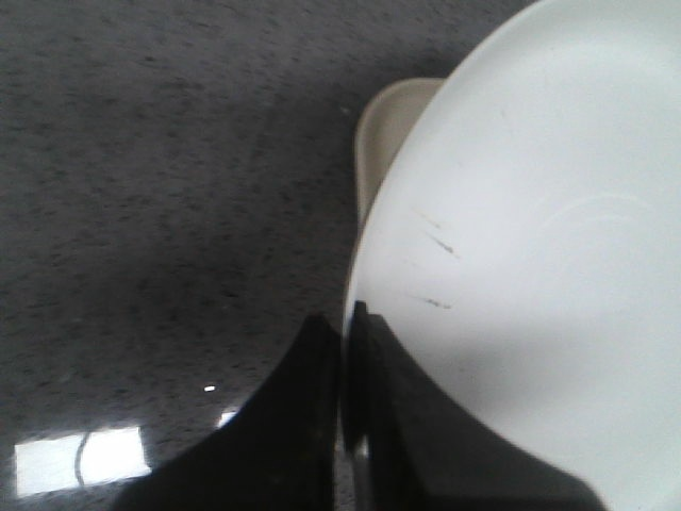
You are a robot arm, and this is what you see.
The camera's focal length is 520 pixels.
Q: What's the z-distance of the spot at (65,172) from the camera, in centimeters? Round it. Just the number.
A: 22
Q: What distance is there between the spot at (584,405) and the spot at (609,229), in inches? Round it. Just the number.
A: 2
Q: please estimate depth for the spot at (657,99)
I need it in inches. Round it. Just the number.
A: 6
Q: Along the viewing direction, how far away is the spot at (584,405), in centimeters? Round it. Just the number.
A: 16
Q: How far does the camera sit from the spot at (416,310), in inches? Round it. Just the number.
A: 6
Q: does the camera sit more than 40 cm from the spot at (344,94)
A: no
